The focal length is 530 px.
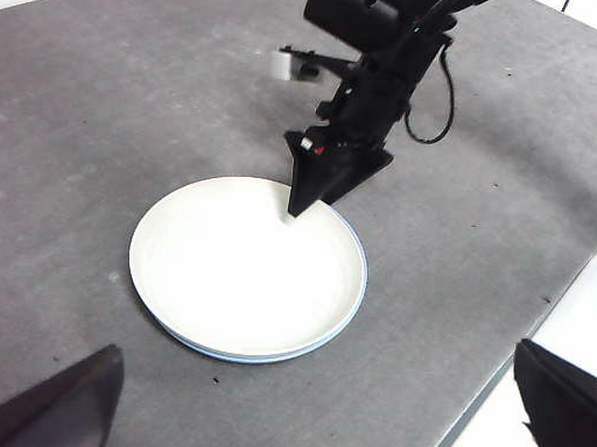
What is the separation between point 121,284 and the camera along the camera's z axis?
46.9cm

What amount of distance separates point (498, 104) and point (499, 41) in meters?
0.183

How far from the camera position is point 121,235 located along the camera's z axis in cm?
50.6

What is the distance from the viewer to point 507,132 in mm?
687

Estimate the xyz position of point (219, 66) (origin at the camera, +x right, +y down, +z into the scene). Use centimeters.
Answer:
(-10.5, -21.0, 71.6)

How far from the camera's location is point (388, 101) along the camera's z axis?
46.0 centimetres

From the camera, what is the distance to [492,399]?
429mm

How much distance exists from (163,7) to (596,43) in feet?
2.318

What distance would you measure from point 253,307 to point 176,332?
0.219 feet

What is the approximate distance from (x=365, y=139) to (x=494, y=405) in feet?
0.836

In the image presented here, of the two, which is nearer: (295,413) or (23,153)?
(295,413)

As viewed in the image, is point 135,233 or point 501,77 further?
point 501,77

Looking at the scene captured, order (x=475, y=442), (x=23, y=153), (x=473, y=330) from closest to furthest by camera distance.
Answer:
(x=475, y=442) < (x=473, y=330) < (x=23, y=153)

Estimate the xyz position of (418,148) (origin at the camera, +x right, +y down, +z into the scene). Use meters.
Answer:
(0.146, -0.092, 0.643)

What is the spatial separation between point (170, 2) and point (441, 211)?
53.0cm

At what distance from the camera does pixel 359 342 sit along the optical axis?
0.452 m

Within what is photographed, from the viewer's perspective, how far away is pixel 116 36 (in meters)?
0.737

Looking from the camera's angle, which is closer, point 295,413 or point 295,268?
point 295,413

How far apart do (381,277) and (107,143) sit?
0.331m

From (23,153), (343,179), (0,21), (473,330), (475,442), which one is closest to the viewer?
(475,442)

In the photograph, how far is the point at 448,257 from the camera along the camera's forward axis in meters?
0.527

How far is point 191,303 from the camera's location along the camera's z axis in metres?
0.450

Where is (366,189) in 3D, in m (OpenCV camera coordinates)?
(0.076, -0.038, 0.583)
